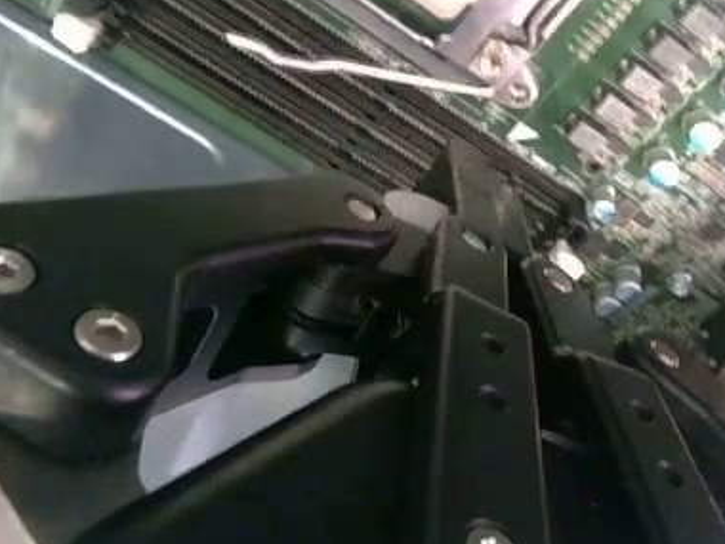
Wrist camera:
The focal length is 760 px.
(1) Compare the point at x=621, y=8 with the point at x=212, y=60: which one is closer to the camera?
Solution: the point at x=621, y=8
(2) How far away does the motherboard at x=724, y=58 sit from the point where this was shot?
Solution: 18.8cm
(3) The point at x=130, y=325 or the point at x=397, y=140: which one is nearer the camera?
Solution: the point at x=130, y=325
(4) Can you tell me which is farther away, the point at x=84, y=369 or the point at x=392, y=100?
Solution: the point at x=392, y=100
